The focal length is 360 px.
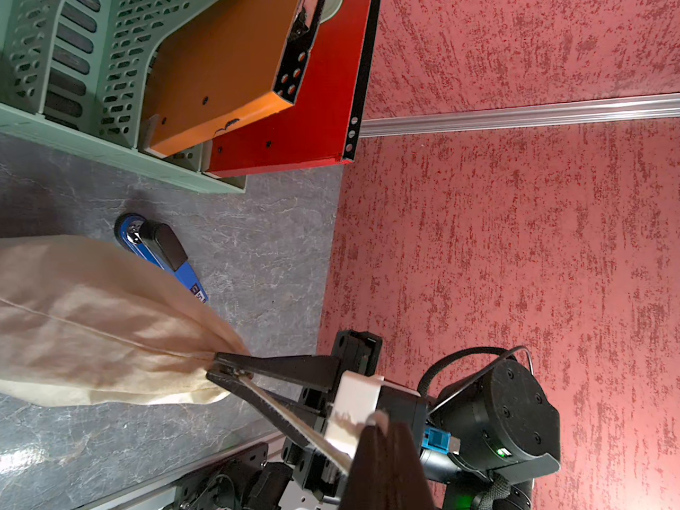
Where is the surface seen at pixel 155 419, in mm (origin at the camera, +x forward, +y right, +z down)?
(559, -256, 218)

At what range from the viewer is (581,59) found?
0.607m

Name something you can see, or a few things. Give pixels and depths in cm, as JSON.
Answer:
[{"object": "orange folder", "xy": [223, 54], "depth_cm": 34.3}, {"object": "red folder", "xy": [316, 88], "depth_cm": 38.7}]

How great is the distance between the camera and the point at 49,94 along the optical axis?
1.363 feet

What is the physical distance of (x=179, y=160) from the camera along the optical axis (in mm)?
496

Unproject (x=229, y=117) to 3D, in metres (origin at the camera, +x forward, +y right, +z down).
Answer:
(0.305, -0.089, -0.107)

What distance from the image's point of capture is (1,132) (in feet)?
1.276

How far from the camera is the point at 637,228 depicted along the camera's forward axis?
667mm

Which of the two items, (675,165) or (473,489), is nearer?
(473,489)

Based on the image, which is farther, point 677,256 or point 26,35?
point 677,256

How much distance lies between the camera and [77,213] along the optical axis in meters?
0.450

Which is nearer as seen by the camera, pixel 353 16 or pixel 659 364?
pixel 353 16

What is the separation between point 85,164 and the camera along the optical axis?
0.453m

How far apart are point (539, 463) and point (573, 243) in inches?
25.12

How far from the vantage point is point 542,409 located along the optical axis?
0.246m

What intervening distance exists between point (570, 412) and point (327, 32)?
2.547ft

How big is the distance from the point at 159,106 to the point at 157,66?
0.075m

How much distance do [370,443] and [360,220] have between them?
0.912 metres
